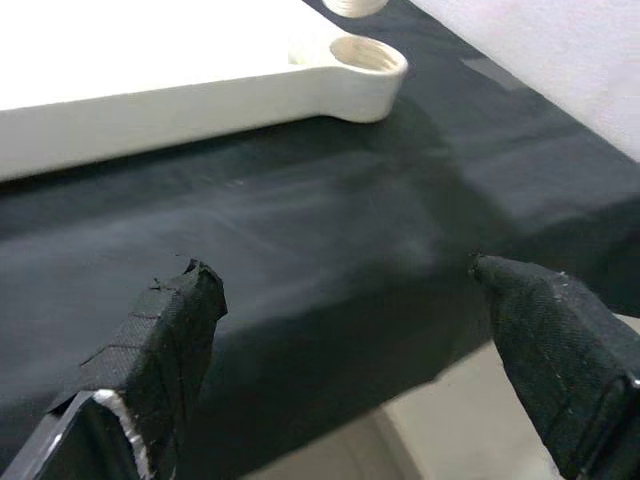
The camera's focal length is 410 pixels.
The distance from the camera to the spot at 225,252 is 19.3 centimetres.
The camera is separated from the spot at 158,242 by 18.9 centimetres.
Between the spot at 158,242 and the spot at 453,186, the distance is 18.0 centimetres.
